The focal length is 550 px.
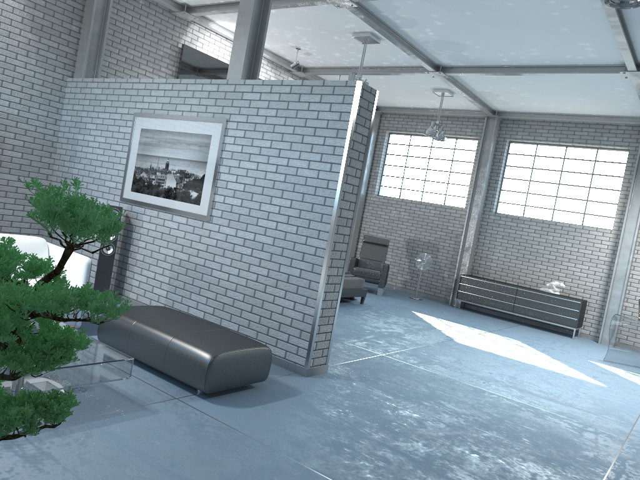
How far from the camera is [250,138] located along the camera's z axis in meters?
5.21

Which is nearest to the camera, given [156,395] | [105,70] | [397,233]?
[156,395]

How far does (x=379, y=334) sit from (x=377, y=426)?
3196mm

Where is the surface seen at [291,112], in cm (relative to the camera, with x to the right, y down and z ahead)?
(-25, -114, 494)

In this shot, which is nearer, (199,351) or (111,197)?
(199,351)

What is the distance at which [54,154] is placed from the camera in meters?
7.19

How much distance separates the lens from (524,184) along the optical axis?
1108cm

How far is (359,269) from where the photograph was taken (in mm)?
10810

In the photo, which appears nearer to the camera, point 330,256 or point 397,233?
point 330,256

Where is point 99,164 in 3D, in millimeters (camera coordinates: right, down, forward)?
(-2625, -905, 6604)

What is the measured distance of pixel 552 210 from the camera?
1073 centimetres

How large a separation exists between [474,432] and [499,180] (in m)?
8.00

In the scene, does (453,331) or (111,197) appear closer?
(111,197)

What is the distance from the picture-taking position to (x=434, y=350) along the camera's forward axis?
663 cm

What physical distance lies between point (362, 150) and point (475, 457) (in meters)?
2.55

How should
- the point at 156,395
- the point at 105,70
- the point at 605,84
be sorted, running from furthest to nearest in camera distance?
the point at 605,84 > the point at 105,70 > the point at 156,395

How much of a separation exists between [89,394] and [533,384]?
4425mm

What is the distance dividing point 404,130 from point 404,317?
528 cm

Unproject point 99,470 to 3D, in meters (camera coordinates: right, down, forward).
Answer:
(-1.04, 1.08, 2.60)

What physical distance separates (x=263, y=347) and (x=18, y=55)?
199 inches

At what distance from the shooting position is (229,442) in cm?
316

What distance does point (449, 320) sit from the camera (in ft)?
30.2

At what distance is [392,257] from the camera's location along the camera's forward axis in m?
12.4
